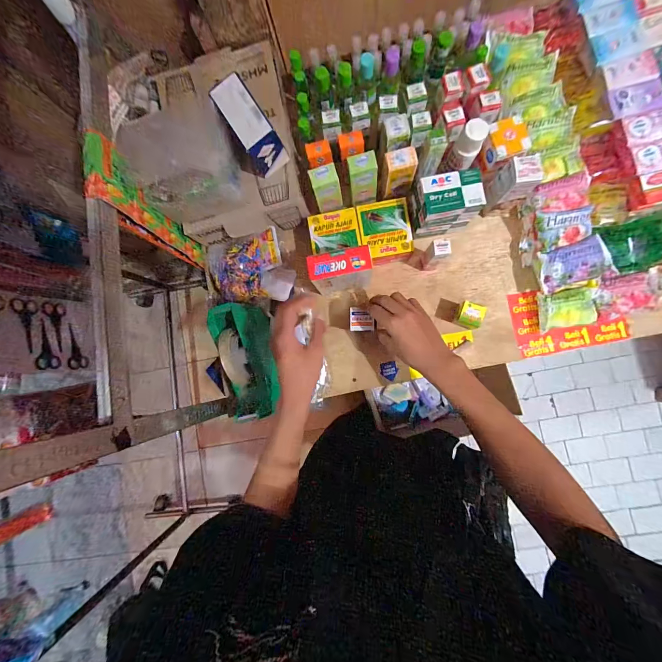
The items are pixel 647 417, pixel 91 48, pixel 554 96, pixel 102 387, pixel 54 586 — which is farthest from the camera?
pixel 54 586

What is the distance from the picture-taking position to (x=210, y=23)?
523 mm

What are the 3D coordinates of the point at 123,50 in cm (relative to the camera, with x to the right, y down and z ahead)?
(-32.5, -44.1, 49.0)

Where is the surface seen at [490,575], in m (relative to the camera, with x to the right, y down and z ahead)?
(0.258, 0.394, 0.503)

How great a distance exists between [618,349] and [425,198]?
1.271 meters

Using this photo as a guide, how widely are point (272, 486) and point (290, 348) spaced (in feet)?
0.584

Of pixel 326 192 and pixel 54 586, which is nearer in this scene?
pixel 326 192

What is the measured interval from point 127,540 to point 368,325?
1652 millimetres

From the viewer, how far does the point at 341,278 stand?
1.911 feet

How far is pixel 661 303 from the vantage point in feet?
1.670

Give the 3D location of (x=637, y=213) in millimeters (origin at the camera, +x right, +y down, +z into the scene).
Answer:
(508, -195, 517)

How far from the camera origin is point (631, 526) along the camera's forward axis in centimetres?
119.0

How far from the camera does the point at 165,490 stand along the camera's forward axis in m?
1.405

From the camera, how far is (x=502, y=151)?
1.535 ft

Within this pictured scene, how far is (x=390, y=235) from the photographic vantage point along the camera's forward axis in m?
0.529

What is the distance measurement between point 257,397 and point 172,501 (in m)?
1.226

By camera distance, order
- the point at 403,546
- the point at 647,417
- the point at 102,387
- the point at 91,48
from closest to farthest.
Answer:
1. the point at 102,387
2. the point at 91,48
3. the point at 403,546
4. the point at 647,417

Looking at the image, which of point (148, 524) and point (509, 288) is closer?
point (509, 288)

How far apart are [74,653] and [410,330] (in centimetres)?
77.8

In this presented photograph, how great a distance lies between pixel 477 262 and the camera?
0.571 m

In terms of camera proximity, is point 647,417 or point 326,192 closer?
point 326,192

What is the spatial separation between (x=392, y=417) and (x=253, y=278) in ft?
3.008

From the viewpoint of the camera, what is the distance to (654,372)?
1.211m
